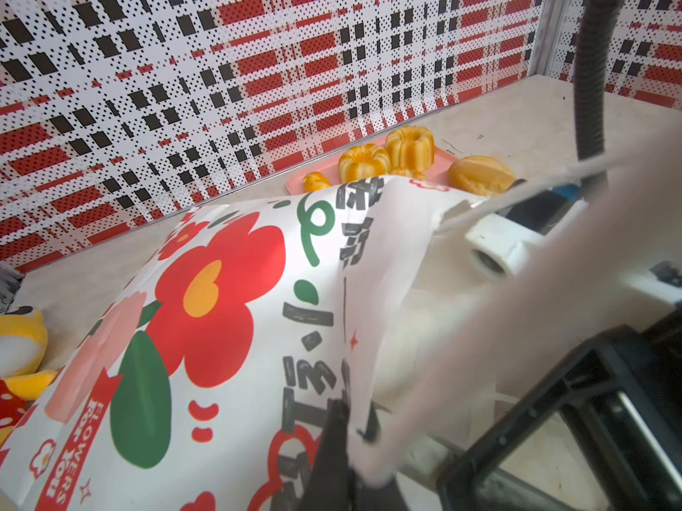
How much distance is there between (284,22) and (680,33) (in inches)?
27.62

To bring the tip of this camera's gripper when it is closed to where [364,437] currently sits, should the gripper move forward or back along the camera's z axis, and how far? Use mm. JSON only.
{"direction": "back", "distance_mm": 24}

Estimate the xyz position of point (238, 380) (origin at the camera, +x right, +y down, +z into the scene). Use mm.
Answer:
(-39, 45, 113)

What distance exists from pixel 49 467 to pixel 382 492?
0.494 ft

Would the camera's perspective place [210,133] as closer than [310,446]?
No

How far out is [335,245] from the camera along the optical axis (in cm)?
13.6

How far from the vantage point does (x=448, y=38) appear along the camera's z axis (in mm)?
609

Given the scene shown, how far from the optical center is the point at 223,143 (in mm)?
550

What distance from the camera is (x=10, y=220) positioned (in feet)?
1.56

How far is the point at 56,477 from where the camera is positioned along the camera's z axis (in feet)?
0.39

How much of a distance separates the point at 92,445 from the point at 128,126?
0.51 metres

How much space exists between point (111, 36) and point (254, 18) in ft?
0.66

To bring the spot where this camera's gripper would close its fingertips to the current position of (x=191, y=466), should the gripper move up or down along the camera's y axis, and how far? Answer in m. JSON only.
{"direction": "down", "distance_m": 0.020}

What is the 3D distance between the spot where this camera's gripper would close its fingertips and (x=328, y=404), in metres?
0.01

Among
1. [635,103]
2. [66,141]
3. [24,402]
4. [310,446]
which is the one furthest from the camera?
[635,103]

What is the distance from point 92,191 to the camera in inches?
19.88

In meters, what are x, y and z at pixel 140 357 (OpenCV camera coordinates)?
(-0.088, 0.042, 0.129)

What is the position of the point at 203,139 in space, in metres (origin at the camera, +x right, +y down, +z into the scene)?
(-0.251, -0.199, 0.534)

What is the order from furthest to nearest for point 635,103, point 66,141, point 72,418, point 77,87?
point 635,103 → point 66,141 → point 77,87 → point 72,418

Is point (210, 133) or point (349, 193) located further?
point (210, 133)

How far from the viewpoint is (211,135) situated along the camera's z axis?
53.4 centimetres

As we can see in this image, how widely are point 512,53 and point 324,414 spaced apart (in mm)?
876

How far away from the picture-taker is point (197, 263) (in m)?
0.15

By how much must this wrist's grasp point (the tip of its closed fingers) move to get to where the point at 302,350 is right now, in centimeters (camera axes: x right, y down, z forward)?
(-1.8, -1.4, 2.2)

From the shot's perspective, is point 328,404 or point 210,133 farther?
point 210,133

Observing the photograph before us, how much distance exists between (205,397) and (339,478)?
7.2cm

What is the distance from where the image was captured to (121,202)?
0.54m
